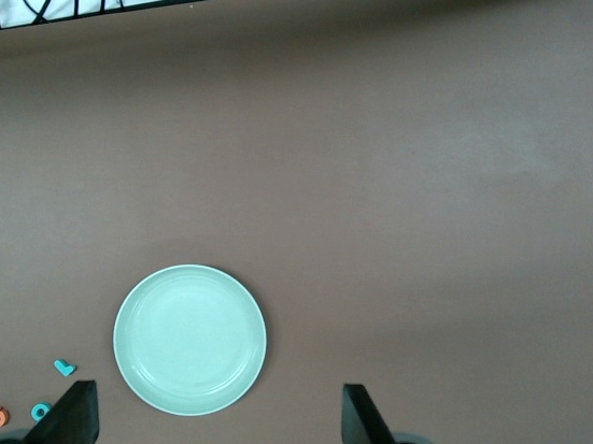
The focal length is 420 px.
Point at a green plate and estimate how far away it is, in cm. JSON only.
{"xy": [189, 338], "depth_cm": 56.1}
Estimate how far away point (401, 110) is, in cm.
55.9
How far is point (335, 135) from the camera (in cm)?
56.0
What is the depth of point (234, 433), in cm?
56.7
